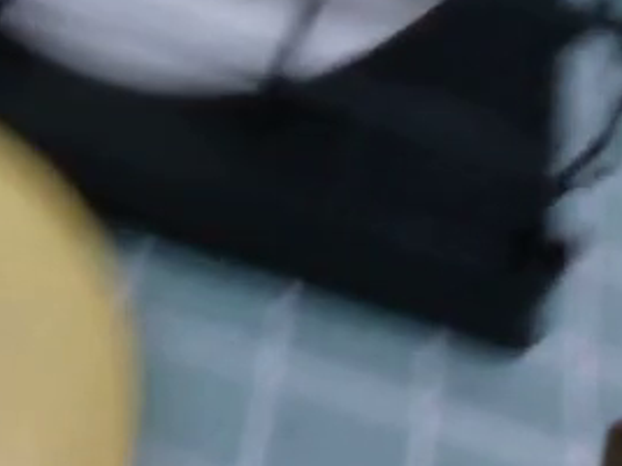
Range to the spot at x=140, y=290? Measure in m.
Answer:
0.432 meters or so.
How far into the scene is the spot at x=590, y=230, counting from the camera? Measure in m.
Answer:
Around 0.508 meters.
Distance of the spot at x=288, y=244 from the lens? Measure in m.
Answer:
Close to 0.449 meters.
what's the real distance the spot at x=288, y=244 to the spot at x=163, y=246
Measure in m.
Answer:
Just about 0.040 meters.
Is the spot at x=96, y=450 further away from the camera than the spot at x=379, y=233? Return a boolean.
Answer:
false
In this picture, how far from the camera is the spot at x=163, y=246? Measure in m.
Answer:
I'd say 0.445 meters.
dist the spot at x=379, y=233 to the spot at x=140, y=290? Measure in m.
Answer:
0.079 meters
